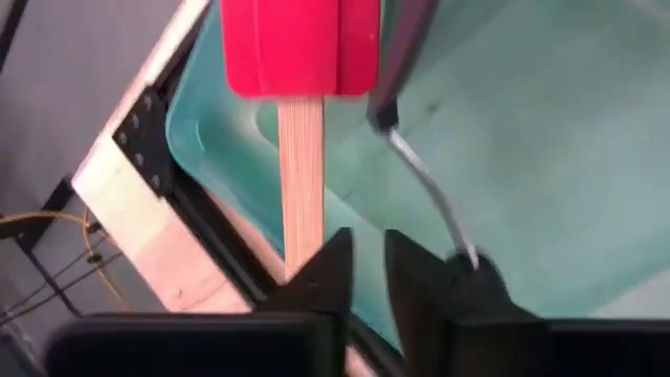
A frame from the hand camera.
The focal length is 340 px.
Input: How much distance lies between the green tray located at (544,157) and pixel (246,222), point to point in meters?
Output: Roughly 0.198 m.
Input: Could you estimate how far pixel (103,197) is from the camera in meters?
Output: Roughly 0.311 m.
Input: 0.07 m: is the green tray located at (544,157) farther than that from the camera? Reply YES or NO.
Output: YES.
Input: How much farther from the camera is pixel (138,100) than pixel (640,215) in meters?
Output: Roughly 0.057 m.
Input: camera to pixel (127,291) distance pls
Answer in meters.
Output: Roughly 1.794 m.
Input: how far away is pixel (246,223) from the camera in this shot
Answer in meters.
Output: Roughly 0.257 m.
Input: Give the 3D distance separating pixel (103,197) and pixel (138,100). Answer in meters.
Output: Roughly 0.137 m.
